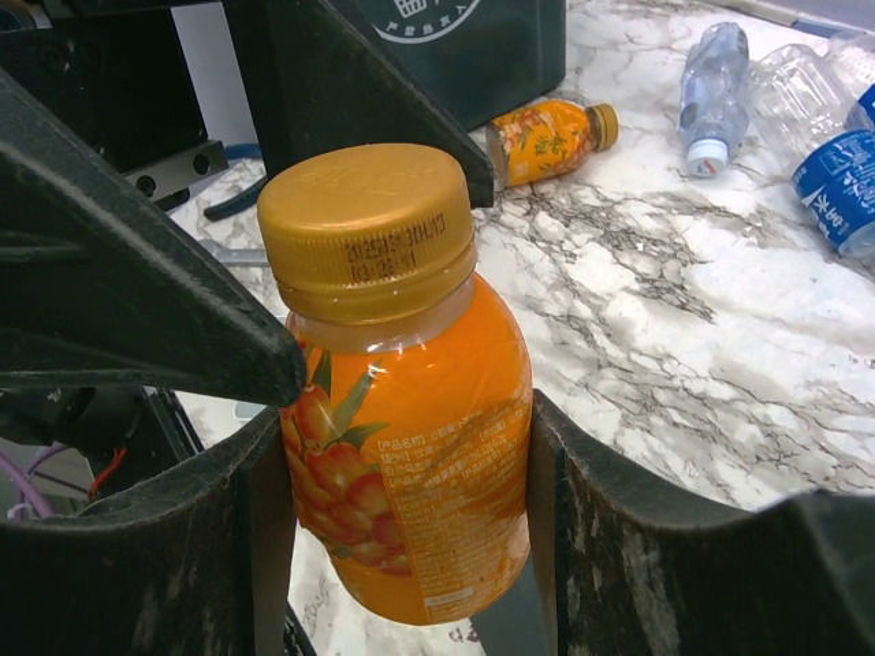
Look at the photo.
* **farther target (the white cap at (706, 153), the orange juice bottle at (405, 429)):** The white cap.
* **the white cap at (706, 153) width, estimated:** 0.032 m.
